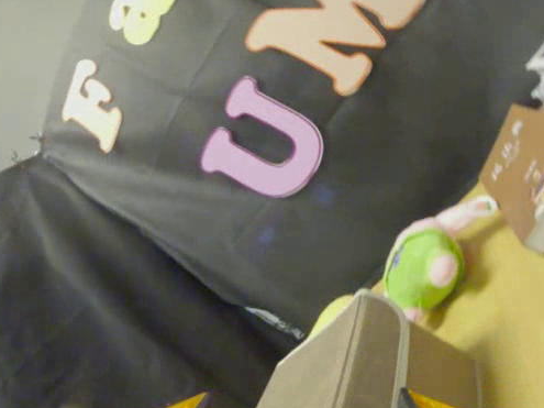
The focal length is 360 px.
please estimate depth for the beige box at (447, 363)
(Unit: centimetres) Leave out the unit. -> 28.1
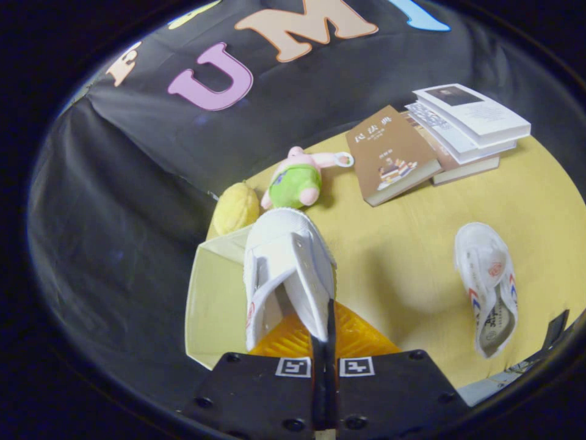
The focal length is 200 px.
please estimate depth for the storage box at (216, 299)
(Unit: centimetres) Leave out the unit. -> 37.7
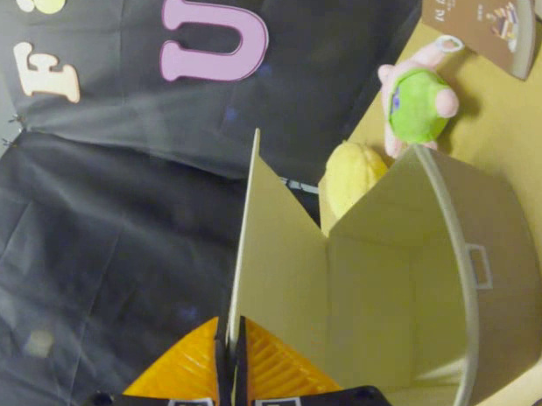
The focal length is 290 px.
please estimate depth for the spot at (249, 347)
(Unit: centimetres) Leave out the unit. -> 10.5
